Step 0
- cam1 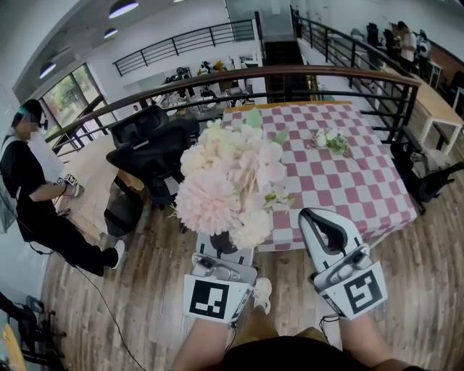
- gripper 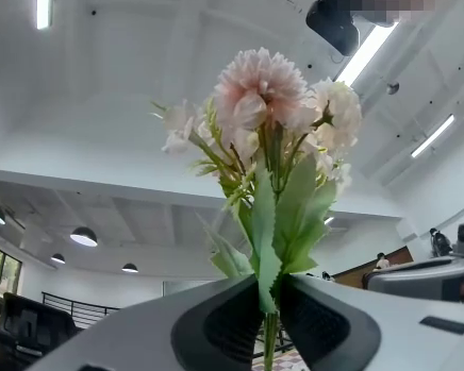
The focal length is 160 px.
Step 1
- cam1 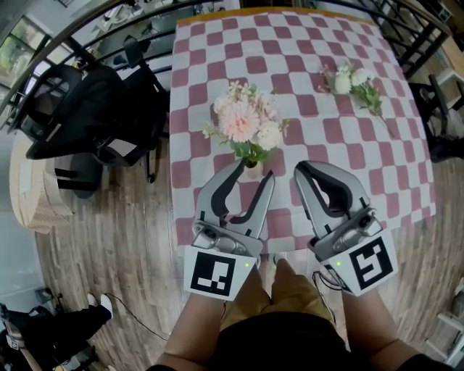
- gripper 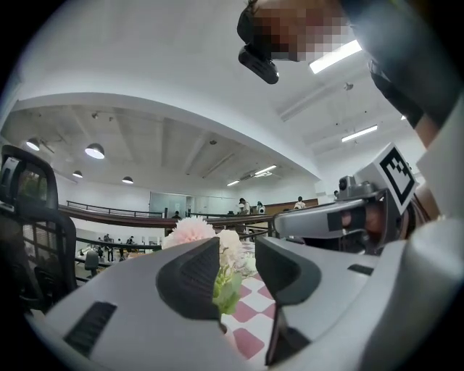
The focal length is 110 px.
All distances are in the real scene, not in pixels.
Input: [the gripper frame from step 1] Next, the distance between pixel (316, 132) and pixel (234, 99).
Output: 3.13 meters.
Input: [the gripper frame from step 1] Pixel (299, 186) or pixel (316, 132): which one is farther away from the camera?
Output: Pixel (299, 186).
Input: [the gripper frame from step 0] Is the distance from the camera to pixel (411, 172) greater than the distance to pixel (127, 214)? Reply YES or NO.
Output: NO.
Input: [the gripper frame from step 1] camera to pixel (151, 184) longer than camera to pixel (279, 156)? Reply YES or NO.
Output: YES.
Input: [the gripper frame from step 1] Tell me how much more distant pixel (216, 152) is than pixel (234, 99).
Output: 2.78 meters.
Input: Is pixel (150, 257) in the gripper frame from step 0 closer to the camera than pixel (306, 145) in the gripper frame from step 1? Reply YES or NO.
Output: NO.
